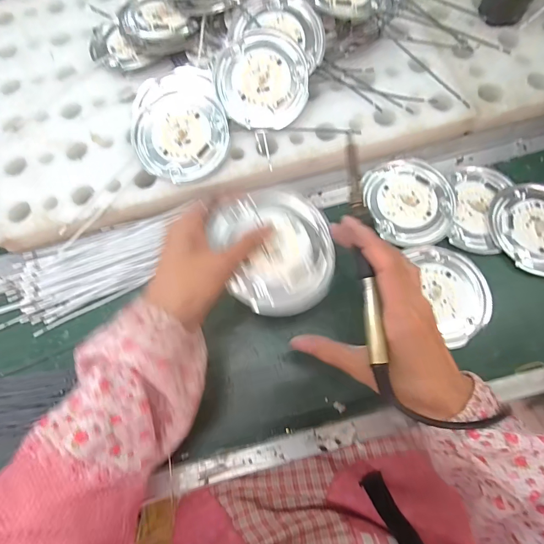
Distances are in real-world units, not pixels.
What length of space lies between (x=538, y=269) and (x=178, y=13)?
0.50 metres

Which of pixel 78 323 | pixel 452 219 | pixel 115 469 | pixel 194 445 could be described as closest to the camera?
pixel 115 469

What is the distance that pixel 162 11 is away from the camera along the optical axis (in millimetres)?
404

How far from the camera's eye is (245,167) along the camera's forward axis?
1.218 feet

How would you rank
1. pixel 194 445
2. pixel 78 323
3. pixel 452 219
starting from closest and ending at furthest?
pixel 194 445 → pixel 78 323 → pixel 452 219

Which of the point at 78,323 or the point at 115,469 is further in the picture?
the point at 78,323

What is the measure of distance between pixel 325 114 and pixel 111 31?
292mm

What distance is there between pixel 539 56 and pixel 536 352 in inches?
13.90

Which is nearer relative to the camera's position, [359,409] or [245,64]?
[359,409]

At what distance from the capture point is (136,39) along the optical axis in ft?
1.31

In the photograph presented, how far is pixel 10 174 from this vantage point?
0.37 m

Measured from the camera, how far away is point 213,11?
39.7 centimetres

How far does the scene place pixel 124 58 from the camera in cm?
41.2

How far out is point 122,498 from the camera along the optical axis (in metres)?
0.23

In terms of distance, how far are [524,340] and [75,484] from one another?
40.6 cm

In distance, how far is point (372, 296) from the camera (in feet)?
0.83

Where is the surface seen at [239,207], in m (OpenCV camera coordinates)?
(-0.029, -0.056, 0.294)

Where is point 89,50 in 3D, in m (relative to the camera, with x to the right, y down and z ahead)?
(-0.230, -0.278, 0.414)

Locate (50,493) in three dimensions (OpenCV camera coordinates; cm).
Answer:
(-13.5, 13.4, 20.2)

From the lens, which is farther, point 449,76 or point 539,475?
point 449,76

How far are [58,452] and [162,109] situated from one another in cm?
33.6

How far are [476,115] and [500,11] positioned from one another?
0.531 feet

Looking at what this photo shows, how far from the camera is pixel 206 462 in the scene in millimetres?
313
